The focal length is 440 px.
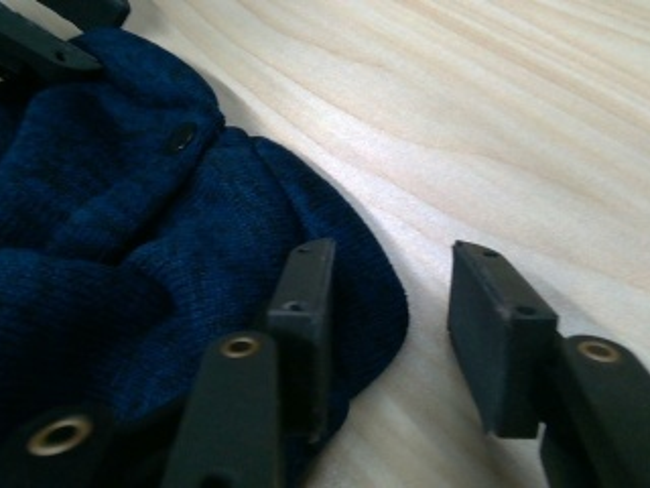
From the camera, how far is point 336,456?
0.109m

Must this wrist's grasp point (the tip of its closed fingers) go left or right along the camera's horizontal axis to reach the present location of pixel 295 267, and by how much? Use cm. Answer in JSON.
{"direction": "left", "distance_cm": 2.0}

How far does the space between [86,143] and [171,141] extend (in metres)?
0.025

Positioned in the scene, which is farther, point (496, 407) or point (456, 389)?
point (456, 389)

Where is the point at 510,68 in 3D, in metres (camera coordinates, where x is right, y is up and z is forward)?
(0.060, 0.057, 0.140)

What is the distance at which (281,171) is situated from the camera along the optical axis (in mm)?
115

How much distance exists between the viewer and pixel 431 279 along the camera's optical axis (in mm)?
120

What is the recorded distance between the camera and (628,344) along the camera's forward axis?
104mm

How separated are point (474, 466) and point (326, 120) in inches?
4.31

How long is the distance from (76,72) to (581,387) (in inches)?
6.11

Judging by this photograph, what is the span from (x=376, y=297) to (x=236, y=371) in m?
0.039

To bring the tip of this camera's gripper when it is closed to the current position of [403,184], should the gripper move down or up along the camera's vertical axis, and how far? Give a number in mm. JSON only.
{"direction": "up", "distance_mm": 25}

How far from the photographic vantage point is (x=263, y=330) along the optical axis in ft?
0.249

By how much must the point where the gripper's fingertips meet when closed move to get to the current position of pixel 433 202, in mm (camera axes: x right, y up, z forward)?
(17, 19, 17)

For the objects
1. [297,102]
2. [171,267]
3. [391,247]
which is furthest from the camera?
[297,102]

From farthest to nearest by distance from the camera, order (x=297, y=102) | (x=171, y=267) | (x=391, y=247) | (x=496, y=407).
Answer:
(x=297, y=102) → (x=391, y=247) → (x=171, y=267) → (x=496, y=407)

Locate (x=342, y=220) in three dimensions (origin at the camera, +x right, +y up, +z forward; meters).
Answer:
(0.004, 0.005, 0.103)

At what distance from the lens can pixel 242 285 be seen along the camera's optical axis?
9.5cm

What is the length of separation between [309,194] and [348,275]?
25mm

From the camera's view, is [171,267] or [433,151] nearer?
[171,267]

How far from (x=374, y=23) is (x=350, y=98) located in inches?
1.34

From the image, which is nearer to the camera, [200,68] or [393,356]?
[393,356]

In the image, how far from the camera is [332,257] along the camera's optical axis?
0.091m

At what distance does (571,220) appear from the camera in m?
0.118

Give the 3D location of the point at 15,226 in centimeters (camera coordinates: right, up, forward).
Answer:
(-7.0, 0.4, 10.4)

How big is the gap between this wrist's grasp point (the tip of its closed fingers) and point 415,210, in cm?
2.6

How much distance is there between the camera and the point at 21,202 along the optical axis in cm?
10.7
